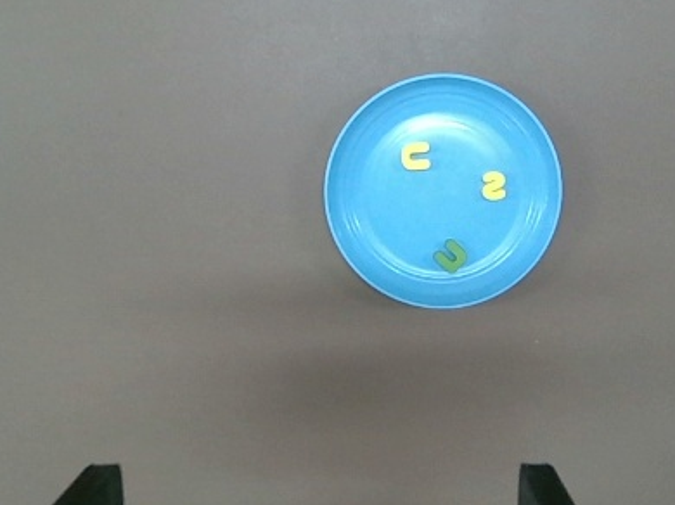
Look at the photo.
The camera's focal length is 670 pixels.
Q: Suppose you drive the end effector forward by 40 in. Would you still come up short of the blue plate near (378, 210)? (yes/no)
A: No.
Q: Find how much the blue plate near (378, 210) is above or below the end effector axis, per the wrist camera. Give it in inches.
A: 1.5 in up.
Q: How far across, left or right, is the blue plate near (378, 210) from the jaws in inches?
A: 0.8 in right.
